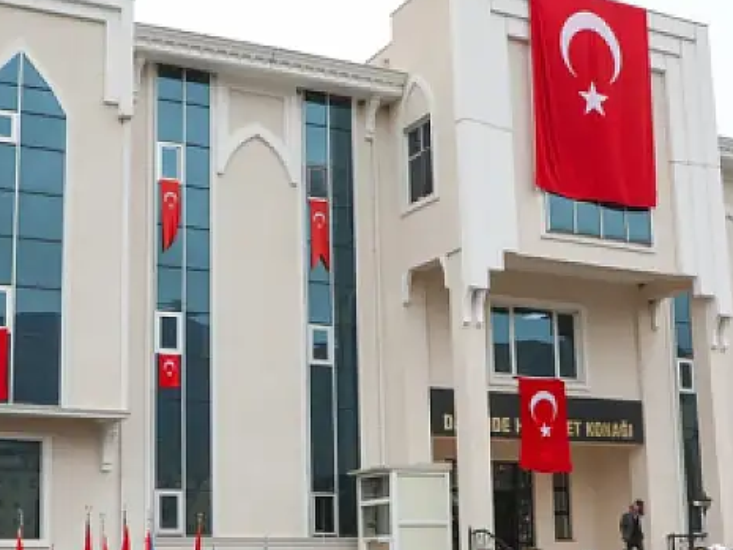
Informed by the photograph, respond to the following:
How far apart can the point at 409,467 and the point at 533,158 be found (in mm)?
7318

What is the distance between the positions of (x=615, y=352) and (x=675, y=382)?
5.97ft

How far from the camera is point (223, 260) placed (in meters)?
26.4

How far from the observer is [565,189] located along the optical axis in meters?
27.1

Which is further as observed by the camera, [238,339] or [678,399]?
[678,399]

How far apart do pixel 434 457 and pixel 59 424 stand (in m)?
8.63

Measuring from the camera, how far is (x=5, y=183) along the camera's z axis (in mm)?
23593

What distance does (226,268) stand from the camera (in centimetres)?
2639

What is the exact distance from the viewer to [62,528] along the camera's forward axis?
23.1 metres

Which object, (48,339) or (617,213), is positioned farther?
(617,213)

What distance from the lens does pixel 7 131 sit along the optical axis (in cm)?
2387

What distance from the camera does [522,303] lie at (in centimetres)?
2932

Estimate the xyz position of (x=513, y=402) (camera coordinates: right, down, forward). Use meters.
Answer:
(3.29, 2.90, 27.98)

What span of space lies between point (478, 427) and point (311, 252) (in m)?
5.39

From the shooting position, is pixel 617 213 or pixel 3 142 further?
pixel 617 213

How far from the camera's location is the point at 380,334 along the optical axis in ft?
90.4

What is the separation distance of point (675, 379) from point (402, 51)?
10.5m

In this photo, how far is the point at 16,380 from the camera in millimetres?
22693

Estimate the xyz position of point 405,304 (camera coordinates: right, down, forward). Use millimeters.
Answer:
(864, 683, 27640)

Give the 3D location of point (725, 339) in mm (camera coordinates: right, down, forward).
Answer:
(8282, 1529, 29210)

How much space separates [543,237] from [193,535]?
32.1ft
